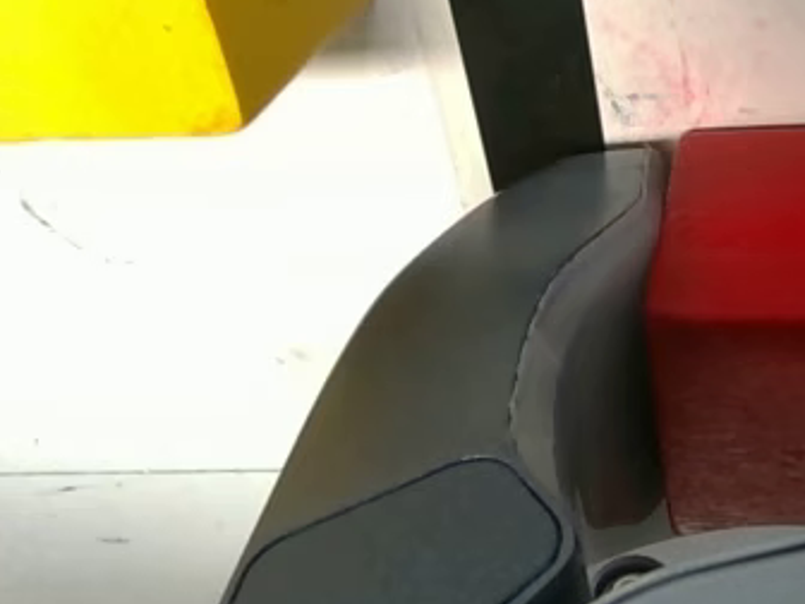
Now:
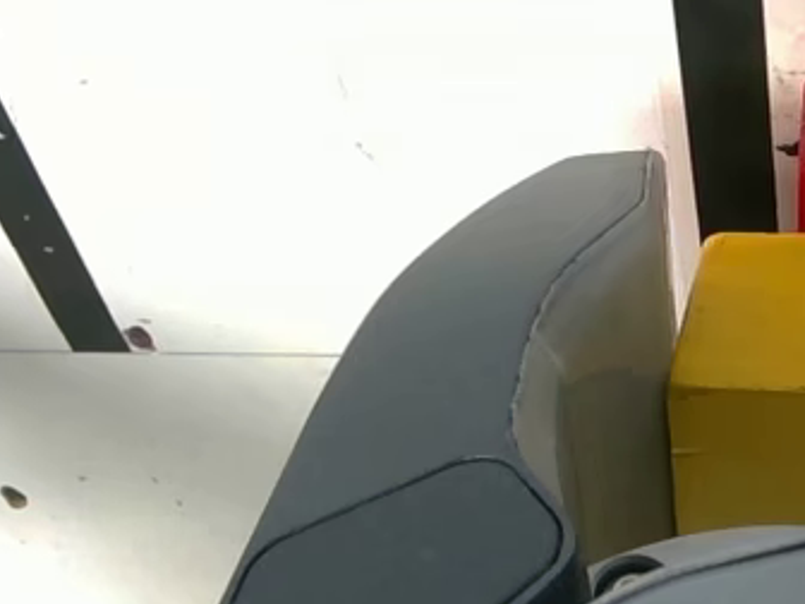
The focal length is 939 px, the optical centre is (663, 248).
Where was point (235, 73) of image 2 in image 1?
out of view
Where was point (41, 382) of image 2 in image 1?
out of view
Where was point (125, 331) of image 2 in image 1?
out of view
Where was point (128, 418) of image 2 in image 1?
out of view
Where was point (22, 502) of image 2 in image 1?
out of view
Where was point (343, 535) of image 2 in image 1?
on the gripper
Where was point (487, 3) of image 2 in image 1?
hidden
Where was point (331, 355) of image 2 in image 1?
[49, 476]
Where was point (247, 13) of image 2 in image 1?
out of view
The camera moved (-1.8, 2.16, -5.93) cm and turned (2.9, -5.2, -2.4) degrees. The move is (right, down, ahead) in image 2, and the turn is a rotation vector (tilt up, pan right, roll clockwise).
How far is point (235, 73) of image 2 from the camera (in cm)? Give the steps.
In image 1: out of view, so can't triangulate
Estimated depth ≈ 21.3 cm
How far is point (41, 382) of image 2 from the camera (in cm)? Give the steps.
In image 1: out of view, so can't triangulate
Estimated depth ≈ 27.9 cm
